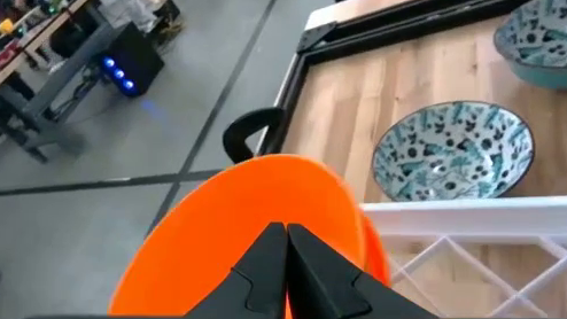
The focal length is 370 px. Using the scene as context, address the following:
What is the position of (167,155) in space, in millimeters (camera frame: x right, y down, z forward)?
(-786, -26, 2453)

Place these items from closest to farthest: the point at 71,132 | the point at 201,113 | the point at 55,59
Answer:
1. the point at 201,113
2. the point at 55,59
3. the point at 71,132

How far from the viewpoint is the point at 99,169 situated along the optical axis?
2.773 m

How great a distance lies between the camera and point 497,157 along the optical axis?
12.89 inches

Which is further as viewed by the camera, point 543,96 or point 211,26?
point 211,26

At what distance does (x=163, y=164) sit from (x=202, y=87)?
80.0 centimetres

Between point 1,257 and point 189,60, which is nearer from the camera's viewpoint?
point 1,257

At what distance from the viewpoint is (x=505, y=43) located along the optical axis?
0.384 meters

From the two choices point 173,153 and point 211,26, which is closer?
point 173,153

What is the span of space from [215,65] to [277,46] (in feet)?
1.947

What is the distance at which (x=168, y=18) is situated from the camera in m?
3.766

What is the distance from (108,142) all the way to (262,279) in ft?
10.833

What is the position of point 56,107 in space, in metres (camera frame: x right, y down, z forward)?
(-2.086, -0.482, 3.283)

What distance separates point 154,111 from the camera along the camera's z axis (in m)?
3.001

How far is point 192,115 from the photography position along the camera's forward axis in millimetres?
2673

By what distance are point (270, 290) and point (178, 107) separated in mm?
2945

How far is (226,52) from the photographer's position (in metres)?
3.131

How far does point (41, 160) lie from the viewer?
3.482 meters

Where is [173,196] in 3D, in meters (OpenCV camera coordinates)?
(-0.633, 0.215, 2.092)

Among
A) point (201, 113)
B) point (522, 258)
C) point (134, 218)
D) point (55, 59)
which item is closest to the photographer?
point (522, 258)

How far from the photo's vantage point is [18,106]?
280.3 centimetres

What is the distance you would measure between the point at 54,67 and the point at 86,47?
0.321 metres

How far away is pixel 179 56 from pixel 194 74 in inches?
22.72
